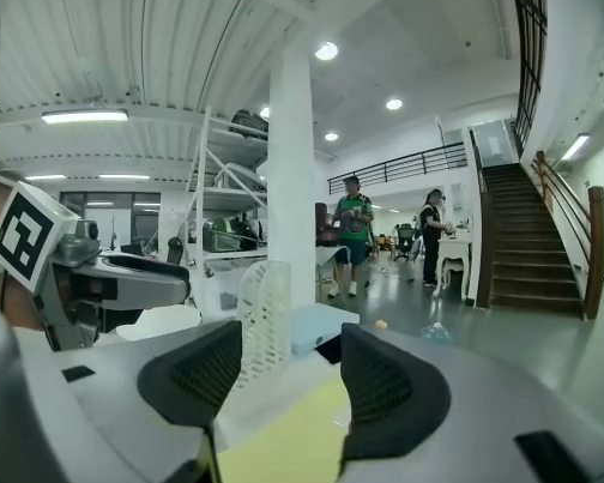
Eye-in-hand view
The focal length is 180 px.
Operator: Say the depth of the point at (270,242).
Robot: Around 1.19 metres
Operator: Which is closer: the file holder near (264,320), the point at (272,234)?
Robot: The file holder near (264,320)
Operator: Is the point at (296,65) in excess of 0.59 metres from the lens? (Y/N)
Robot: Y
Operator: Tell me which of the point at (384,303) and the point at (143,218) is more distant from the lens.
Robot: The point at (143,218)
